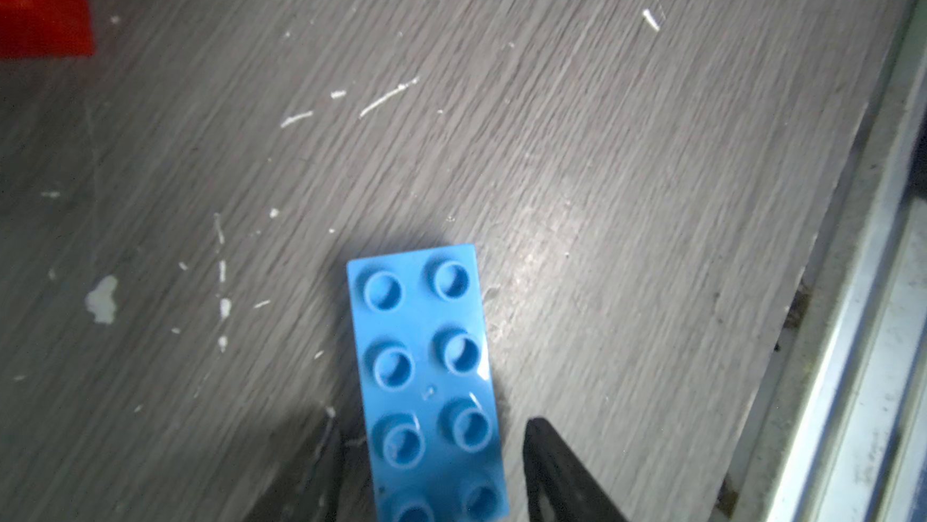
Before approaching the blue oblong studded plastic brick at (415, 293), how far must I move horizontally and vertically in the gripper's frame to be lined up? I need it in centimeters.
It's 0.3 centimeters left and 4.0 centimeters up in the gripper's frame.

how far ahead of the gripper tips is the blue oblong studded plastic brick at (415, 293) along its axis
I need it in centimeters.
0.7 centimeters or so.

